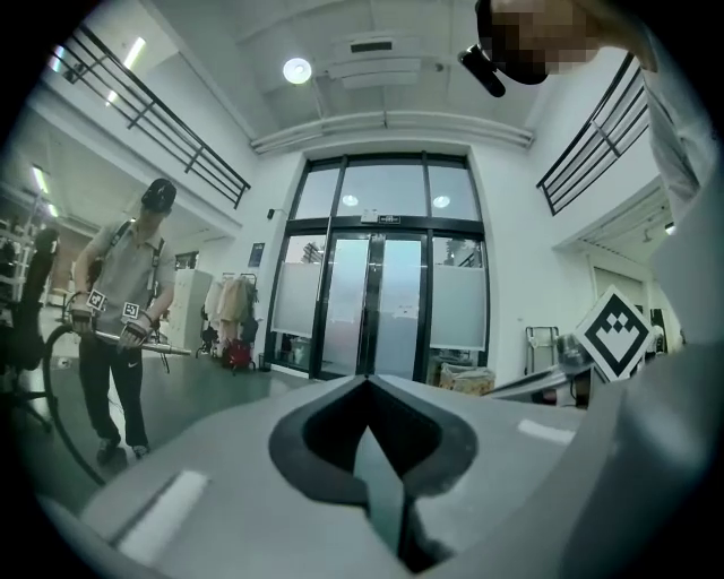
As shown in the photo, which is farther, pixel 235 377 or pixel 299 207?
pixel 299 207

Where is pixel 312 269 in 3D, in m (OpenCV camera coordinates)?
(-0.830, -0.347, 2.710)

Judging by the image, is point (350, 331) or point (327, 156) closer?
point (350, 331)

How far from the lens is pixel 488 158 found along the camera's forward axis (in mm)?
2240

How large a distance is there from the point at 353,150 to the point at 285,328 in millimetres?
3680

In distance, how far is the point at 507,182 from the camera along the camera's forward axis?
6.885ft

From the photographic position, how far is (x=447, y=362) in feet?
6.899

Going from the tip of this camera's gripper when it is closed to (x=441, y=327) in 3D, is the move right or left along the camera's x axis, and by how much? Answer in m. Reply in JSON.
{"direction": "right", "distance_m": 1.065}

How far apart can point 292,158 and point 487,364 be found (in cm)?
513.5

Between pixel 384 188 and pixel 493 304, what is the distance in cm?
258.3

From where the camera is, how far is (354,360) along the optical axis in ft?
7.626

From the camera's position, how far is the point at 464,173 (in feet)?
8.526

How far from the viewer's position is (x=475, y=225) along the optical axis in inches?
89.93

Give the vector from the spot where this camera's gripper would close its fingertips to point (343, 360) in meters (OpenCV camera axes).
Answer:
(-0.300, 0.954, 2.246)

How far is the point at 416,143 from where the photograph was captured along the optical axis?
2560mm

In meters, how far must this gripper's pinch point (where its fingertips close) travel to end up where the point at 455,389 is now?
2.060

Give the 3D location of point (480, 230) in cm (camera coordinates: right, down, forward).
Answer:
(180.7, -94.4, 225.9)

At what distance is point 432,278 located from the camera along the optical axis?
231.8 cm

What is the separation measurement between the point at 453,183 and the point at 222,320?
433.3 cm

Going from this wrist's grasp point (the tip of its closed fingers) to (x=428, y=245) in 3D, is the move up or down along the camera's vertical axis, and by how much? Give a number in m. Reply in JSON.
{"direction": "up", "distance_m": 0.722}

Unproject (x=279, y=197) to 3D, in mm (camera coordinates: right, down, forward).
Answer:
(-1562, -1756, 2769)

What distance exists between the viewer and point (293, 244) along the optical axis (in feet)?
9.491

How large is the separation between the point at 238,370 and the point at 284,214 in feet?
8.972

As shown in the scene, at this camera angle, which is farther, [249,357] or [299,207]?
[299,207]

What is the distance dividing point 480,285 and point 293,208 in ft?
11.509
